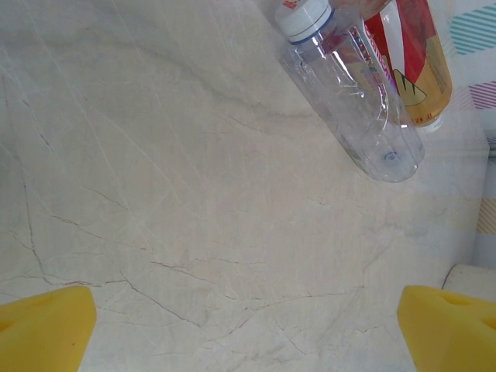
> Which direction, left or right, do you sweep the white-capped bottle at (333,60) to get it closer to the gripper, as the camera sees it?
left
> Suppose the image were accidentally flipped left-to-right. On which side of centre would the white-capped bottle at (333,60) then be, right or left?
left
